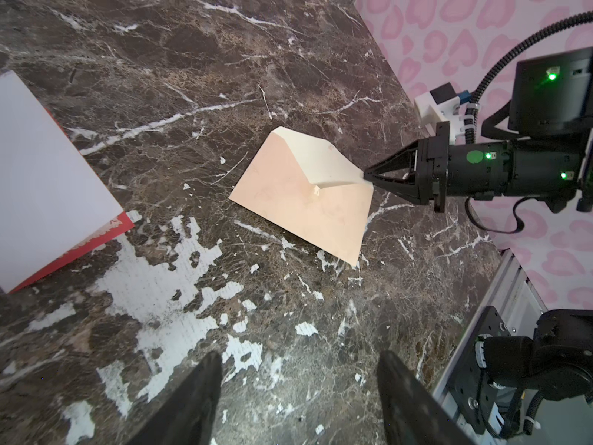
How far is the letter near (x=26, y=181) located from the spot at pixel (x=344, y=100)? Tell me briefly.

roughly 42.8 cm

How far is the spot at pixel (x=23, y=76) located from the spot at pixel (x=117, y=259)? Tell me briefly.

roughly 17.2 cm

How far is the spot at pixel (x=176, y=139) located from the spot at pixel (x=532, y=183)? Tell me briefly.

roughly 36.5 cm

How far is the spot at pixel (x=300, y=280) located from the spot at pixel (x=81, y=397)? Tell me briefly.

roughly 19.2 cm

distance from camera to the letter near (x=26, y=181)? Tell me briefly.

Depth: 18.0 cm.

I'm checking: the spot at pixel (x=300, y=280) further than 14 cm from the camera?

yes

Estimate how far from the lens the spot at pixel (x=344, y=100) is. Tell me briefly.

The depth is 44.9 cm.

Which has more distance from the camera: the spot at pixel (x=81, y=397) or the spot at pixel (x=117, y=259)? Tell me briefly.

The spot at pixel (x=117, y=259) is the more distant one.

